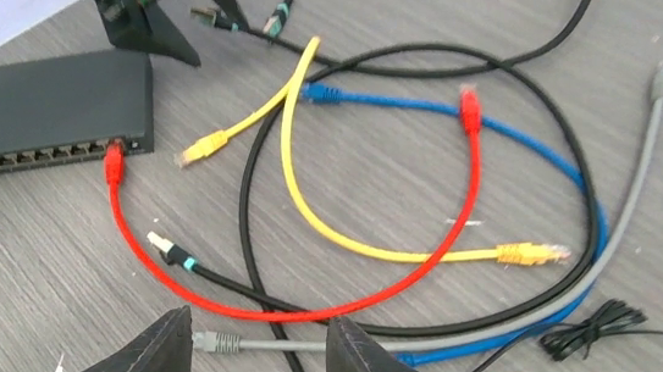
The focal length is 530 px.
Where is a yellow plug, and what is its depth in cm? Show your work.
Position in the image: (517, 254)
Opposite edges: (497, 254), (569, 254)
Apparent size = 569 - 497 = 72 px
True size ≈ 4.7 cm
Depth = focal length · true size / apparent size = 530 · 4.7 / 72 = 34.6 cm
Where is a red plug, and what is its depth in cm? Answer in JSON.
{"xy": [470, 101], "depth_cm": 40.2}
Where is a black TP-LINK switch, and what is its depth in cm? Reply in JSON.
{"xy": [45, 110], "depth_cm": 41.9}
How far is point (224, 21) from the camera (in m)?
0.450
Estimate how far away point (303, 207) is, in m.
0.342
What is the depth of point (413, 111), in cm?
42.3
